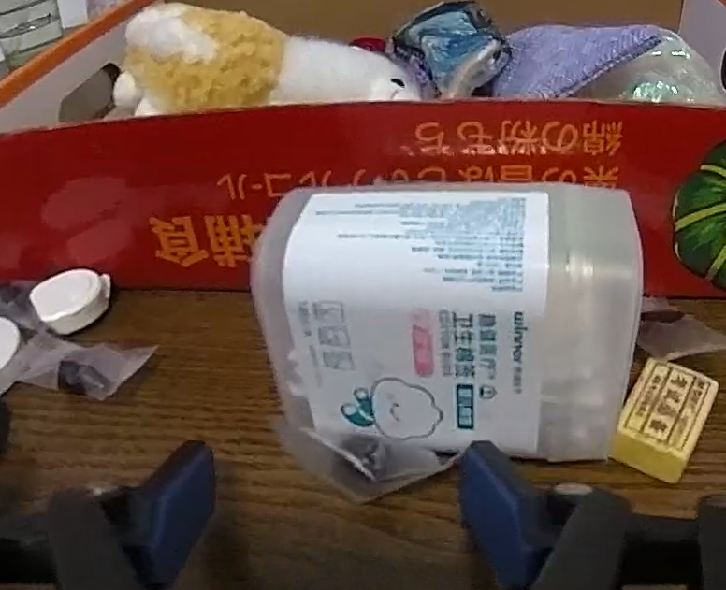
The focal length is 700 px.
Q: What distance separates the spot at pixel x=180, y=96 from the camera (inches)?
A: The spot at pixel x=180, y=96 sits 9.5 in from the camera.
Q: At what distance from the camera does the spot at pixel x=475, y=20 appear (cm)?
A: Along the camera's viewing axis, the spot at pixel x=475, y=20 is 30.2 cm out.
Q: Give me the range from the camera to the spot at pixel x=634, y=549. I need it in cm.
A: The z-distance from the camera to the spot at pixel x=634, y=549 is 8.5 cm.
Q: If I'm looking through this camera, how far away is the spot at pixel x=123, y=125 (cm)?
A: The camera sees the spot at pixel x=123, y=125 at a depth of 20.8 cm.
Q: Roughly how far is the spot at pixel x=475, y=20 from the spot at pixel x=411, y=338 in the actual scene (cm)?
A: The 3D distance between the spot at pixel x=475, y=20 and the spot at pixel x=411, y=338 comes to 20.9 cm.
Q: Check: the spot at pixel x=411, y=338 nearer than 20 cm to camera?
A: yes
